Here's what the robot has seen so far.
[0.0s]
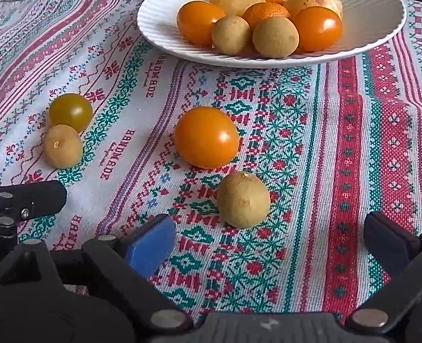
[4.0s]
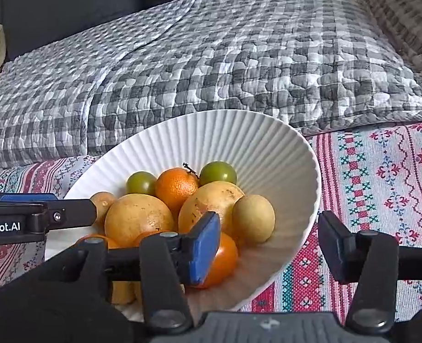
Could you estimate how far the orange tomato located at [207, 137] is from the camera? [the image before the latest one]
Approx. 6.9 inches
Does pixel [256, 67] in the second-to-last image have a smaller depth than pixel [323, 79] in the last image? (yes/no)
Yes
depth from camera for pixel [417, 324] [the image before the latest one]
Approx. 1.9 inches
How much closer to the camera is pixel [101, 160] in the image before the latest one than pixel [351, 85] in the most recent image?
2.5 inches
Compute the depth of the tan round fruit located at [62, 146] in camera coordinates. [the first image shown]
Approx. 7.7 inches
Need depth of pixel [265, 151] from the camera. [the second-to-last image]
Approx. 7.6 inches
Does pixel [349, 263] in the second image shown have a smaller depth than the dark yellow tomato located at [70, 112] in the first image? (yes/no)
Yes
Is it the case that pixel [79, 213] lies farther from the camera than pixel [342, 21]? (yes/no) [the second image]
No
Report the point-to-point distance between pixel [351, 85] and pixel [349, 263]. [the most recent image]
Approx. 8.8 inches
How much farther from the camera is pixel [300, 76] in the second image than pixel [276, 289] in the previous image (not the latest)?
6.4 inches
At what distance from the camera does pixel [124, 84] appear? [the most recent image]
Approx. 15.6 inches
